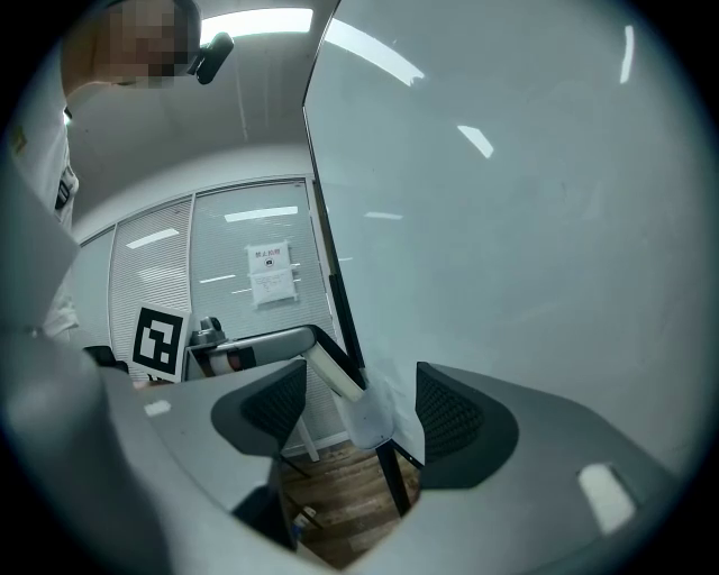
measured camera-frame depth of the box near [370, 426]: 18.5 centimetres
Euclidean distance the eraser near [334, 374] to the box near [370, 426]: 9.4 centimetres
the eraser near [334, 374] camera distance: 17.9 centimetres
